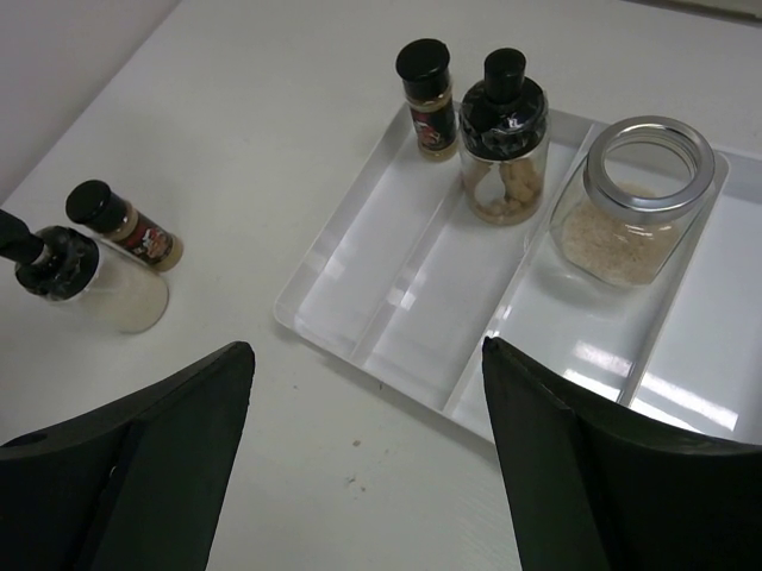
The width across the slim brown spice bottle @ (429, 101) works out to 0.034 m.
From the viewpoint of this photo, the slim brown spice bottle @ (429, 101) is 0.367 m away.
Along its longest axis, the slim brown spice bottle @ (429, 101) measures 0.102 m.
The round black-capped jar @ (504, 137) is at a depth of 0.302 m.
